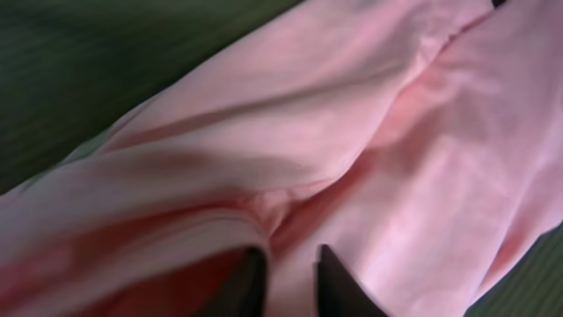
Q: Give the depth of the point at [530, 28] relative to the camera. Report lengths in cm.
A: about 19cm
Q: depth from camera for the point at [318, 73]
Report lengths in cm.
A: about 15cm
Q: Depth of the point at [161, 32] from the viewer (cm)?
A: about 16cm
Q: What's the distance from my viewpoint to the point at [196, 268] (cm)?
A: about 11cm
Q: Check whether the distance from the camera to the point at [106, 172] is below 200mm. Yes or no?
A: yes
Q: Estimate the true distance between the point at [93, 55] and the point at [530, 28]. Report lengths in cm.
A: about 27cm
